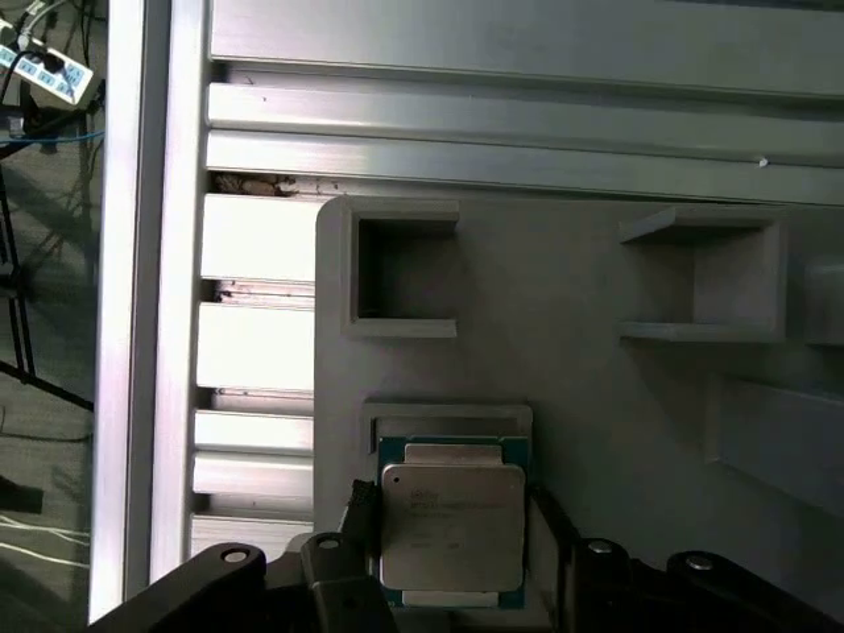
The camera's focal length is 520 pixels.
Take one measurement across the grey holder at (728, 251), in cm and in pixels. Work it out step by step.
True size ≈ 3.8 cm
Edge pixels: (703, 206), (703, 340)
Size in the image = 340 - 206 = 134 px
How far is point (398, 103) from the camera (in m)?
0.19
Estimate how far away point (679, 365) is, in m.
0.19
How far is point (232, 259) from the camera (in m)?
0.19
